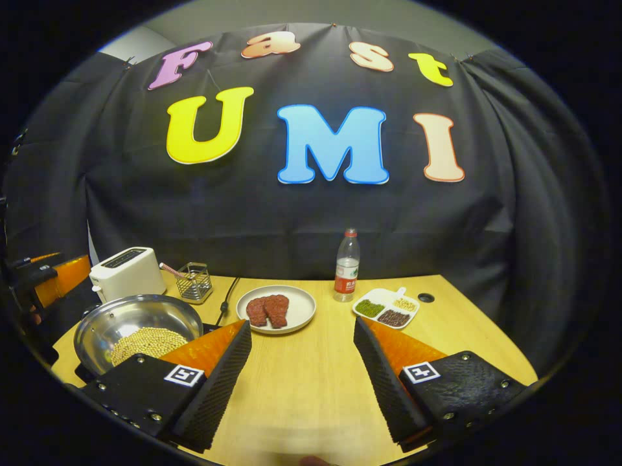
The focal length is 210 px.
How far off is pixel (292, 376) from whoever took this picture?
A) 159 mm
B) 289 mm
B)
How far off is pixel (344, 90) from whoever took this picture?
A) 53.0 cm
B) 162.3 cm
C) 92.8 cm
A)
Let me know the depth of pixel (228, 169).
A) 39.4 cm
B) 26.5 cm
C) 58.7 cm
C)
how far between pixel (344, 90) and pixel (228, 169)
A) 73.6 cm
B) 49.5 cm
B)
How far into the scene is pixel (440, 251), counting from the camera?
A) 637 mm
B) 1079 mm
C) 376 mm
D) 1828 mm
A)
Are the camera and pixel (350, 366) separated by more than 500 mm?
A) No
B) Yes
A)
